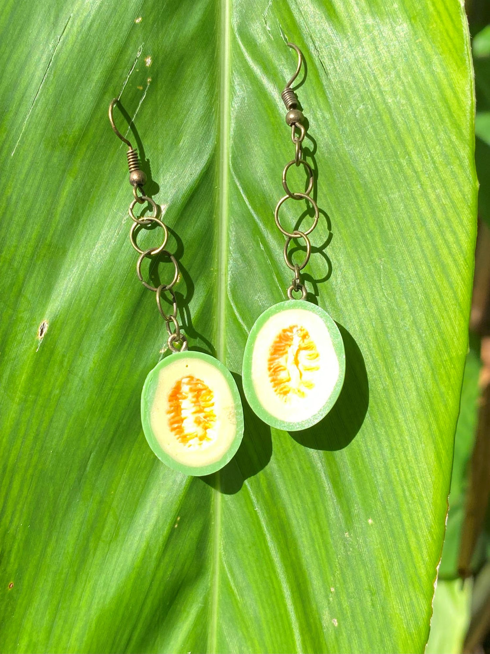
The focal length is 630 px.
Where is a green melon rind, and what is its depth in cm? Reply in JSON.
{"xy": [249, 355], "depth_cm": 13.2}
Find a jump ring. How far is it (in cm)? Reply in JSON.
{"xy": [296, 198], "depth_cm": 13.4}
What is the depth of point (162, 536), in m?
0.13
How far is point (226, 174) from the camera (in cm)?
13.5
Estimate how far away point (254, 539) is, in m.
0.13
